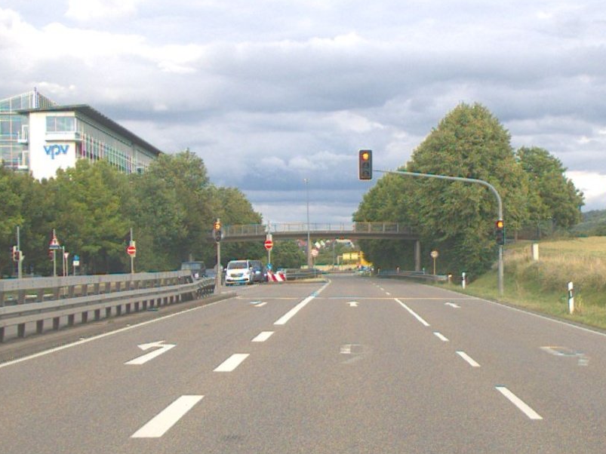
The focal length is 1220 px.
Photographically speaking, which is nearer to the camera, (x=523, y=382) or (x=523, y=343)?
(x=523, y=382)

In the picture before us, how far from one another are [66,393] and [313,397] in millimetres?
2895

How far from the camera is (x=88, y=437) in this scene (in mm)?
10660

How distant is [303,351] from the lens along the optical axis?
67.1ft

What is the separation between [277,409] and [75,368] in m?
5.93

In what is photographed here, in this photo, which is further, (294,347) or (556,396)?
(294,347)

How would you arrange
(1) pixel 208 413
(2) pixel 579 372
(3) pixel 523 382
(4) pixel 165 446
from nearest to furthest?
(4) pixel 165 446, (1) pixel 208 413, (3) pixel 523 382, (2) pixel 579 372

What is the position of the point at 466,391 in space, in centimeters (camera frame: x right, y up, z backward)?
(191, -183, -1411)

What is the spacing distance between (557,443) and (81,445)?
13.0 feet

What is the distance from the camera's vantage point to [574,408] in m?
12.5

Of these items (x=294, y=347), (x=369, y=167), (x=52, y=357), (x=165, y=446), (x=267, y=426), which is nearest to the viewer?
(x=165, y=446)

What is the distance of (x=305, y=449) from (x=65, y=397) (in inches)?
187

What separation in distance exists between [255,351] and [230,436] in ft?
31.8

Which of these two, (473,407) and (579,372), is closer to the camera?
(473,407)

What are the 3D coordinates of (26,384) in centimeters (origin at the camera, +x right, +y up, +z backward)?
(-338, -185, -1515)

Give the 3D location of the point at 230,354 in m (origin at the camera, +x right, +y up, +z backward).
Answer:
(-1.15, -1.95, -19.54)

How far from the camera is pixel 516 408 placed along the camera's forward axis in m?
12.5

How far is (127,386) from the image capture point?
48.9 feet

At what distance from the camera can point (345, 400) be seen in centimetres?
1326

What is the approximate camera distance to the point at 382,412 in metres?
12.2

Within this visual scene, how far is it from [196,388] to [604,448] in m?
5.97

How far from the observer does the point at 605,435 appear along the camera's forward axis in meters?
10.6

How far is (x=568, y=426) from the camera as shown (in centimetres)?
1114
